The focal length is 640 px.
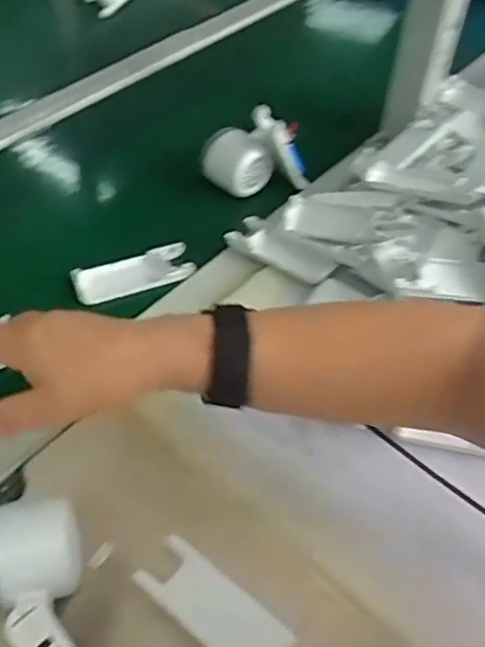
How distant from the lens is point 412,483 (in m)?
0.441

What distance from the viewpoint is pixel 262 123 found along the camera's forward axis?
634 mm

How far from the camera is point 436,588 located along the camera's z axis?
0.426m

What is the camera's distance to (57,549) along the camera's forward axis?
0.400m

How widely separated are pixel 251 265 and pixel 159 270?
3.42 inches

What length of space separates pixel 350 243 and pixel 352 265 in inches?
1.13

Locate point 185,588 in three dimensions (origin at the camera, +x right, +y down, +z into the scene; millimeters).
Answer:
(-36, 164, 412)

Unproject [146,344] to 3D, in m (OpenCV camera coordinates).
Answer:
(-0.057, 0.012, 0.377)

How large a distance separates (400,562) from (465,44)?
2.682 ft

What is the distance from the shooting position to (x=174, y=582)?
414 mm

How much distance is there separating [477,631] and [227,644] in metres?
0.152

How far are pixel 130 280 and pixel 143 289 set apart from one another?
16 millimetres

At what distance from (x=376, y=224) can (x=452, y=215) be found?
6.4cm

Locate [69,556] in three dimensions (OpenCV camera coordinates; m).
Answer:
(-0.108, 0.143, 0.402)

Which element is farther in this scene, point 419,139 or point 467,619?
point 419,139

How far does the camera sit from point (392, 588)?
430mm

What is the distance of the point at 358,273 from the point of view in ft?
1.867

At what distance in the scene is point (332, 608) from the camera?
425 millimetres

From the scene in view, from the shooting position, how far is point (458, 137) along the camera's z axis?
0.648 m
